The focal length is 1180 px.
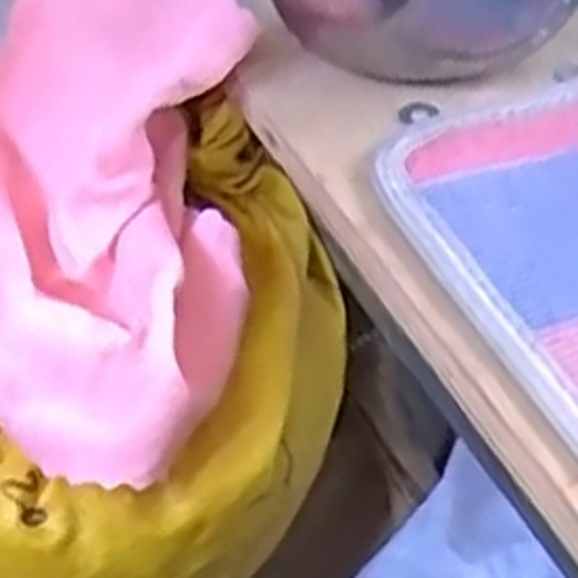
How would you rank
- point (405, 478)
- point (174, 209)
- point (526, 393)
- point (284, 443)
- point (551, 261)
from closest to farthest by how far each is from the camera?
point (526, 393) → point (551, 261) → point (284, 443) → point (174, 209) → point (405, 478)

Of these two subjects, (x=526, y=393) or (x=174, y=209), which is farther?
(x=174, y=209)

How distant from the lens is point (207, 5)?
0.526m

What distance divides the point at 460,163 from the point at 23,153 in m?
0.216

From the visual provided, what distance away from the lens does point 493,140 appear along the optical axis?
50.8 centimetres

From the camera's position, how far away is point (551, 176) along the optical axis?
49.5 centimetres

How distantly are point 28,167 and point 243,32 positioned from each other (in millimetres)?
124

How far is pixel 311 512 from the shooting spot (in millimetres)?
637

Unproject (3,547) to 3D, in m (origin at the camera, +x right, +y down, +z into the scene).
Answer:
(-0.115, 0.104, 0.476)

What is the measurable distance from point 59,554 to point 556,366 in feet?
0.703

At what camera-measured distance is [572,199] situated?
1.587 feet

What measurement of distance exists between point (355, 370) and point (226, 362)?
113 mm

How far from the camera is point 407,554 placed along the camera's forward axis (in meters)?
0.564

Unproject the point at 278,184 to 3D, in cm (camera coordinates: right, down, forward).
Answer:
(-0.6, -5.5, 62.3)

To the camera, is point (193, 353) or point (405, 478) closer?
point (193, 353)

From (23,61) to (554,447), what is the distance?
36.2 cm

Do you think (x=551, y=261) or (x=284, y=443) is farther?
(x=284, y=443)

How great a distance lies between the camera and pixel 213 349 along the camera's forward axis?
0.507 m

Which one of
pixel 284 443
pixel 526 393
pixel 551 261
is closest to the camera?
pixel 526 393

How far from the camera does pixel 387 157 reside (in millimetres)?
500

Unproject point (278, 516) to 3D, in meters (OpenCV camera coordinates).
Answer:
(-0.005, 0.101, 0.527)

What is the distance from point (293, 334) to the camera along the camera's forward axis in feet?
1.791

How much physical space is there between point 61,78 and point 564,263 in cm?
27.3
